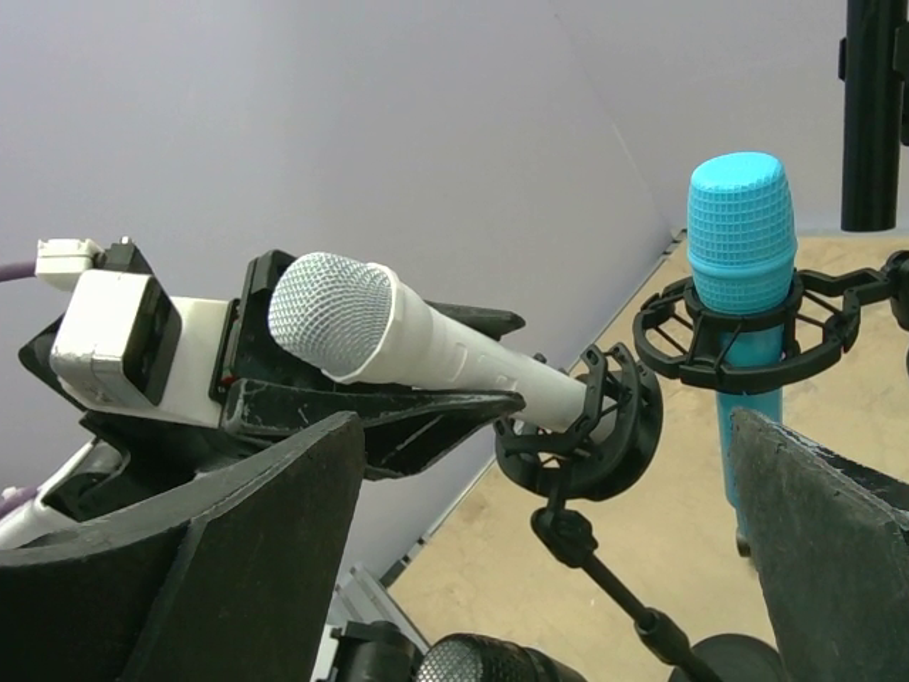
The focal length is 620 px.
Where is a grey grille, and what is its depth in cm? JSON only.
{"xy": [333, 297], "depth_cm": 22.7}
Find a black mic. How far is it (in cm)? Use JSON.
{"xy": [879, 149], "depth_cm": 41.0}
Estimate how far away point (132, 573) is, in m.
0.065
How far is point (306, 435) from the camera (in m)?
0.122
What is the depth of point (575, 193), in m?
0.962
